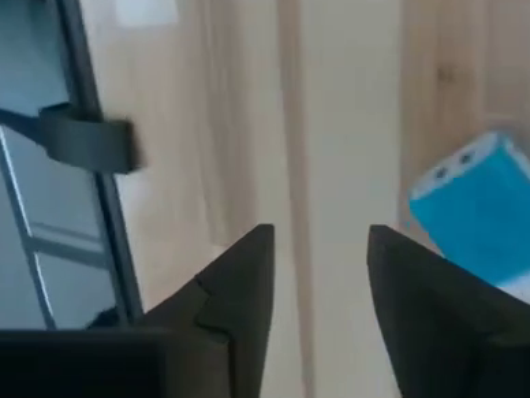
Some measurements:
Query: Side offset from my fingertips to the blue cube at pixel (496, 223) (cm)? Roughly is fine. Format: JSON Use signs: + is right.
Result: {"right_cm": 5}
